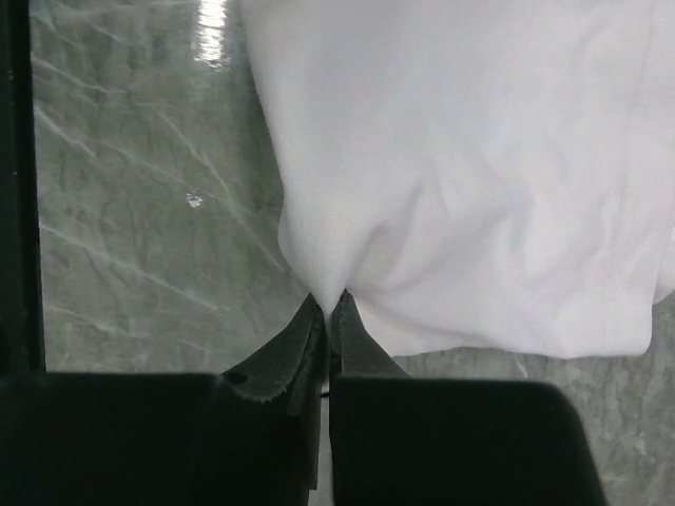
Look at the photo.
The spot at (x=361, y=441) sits 3 cm from the camera.
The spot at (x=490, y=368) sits 24 cm from the camera.
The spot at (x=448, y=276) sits 20 cm from the camera.
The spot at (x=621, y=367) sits 25 cm from the camera.
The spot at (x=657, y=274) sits 22 cm from the camera.
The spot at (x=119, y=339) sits 21 cm from the camera.
